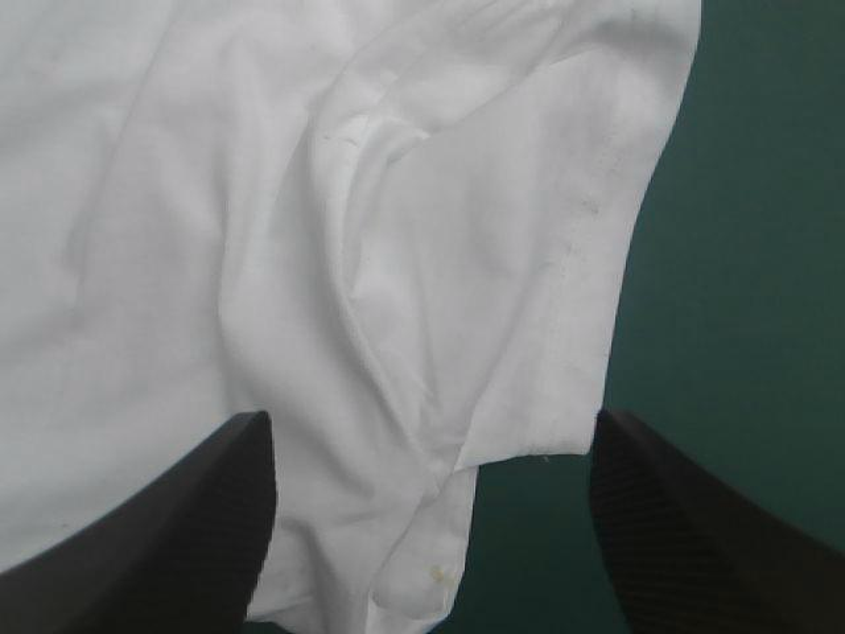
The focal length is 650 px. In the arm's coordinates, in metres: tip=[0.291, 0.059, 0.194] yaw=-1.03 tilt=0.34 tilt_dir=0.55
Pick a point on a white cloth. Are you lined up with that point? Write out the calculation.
White cloth: pixel (341, 217)
Spot straight below the gripper: (425, 369)
Gap right in the picture ≈ -0.029 m
Gap up in the picture ≈ 0.052 m
Picture right, in the arm's axes = (cos(yaw), sin(yaw)) = (cos(-1.03), sin(-1.03)) = (0.515, -0.857)
Picture up, in the arm's axes = (-sin(yaw), cos(yaw)) = (0.857, 0.515)
Move = gap right × picture right + gap up × picture up = -0.029 × (0.515, -0.857) + 0.052 × (0.857, 0.515) = (0.030, 0.052) m
Goal = tip + move = (0.291, 0.059) + (0.030, 0.052) = (0.321, 0.111) m
Length of the move = √(0.030² + 0.052²) = 0.060 m
Lined up (within 0.02 m)? 0.060 ≥ 0.02, so no
